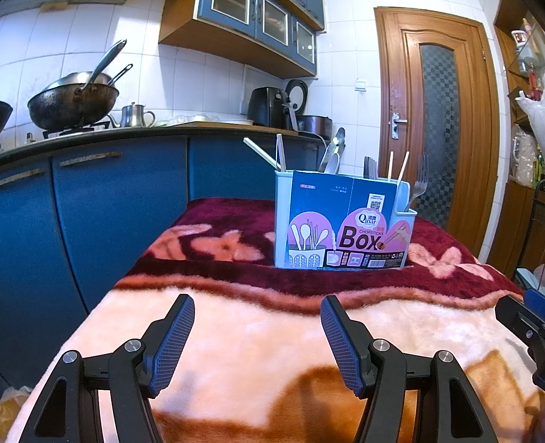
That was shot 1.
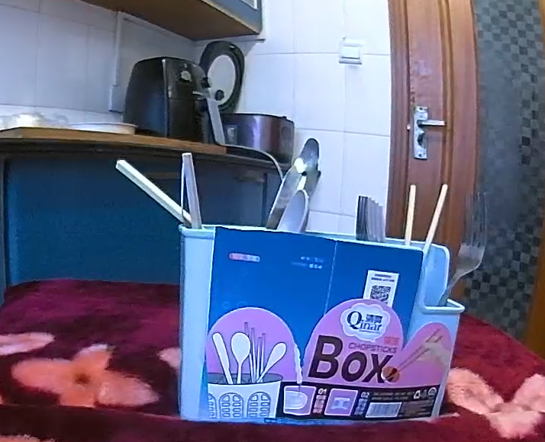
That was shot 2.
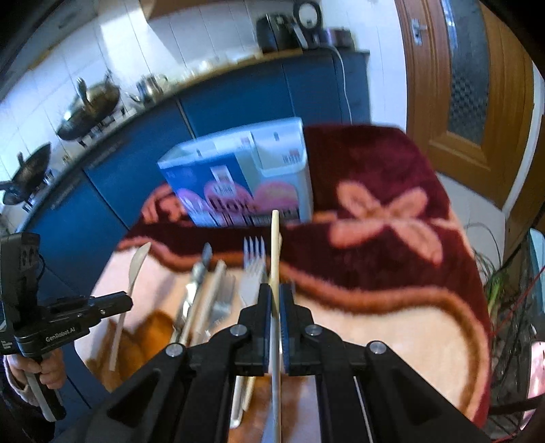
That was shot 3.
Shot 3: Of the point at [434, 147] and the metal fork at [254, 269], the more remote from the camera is the point at [434, 147].
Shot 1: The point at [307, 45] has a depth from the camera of 1316 mm.
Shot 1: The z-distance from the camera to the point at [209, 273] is 248 mm.
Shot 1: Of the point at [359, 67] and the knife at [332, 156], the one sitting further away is the point at [359, 67].
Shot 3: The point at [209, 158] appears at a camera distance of 199 mm.
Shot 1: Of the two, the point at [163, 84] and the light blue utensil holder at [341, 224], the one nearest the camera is the light blue utensil holder at [341, 224].
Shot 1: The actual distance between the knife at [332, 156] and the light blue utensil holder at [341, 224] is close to 93 mm.
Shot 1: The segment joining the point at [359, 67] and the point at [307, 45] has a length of 397 mm.
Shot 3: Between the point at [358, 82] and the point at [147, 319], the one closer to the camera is the point at [147, 319].
